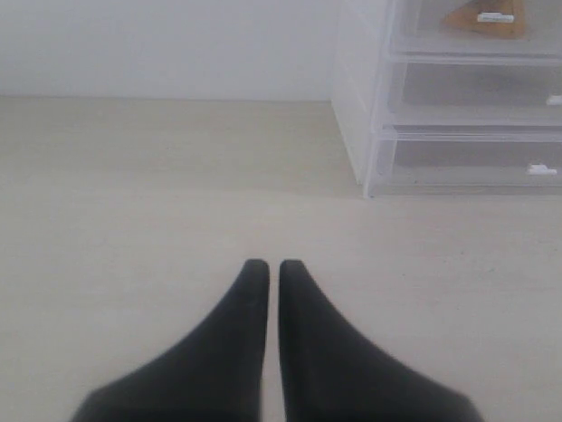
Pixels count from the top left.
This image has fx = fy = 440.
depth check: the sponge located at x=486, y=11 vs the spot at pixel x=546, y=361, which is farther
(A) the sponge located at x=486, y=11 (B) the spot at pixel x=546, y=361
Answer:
(A) the sponge located at x=486, y=11
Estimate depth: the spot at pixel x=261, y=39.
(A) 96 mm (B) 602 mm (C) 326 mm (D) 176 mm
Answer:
(B) 602 mm
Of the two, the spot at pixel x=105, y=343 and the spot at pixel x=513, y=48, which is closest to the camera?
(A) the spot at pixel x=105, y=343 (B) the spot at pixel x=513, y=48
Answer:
(A) the spot at pixel x=105, y=343
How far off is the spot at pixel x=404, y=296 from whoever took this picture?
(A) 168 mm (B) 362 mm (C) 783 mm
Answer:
(B) 362 mm
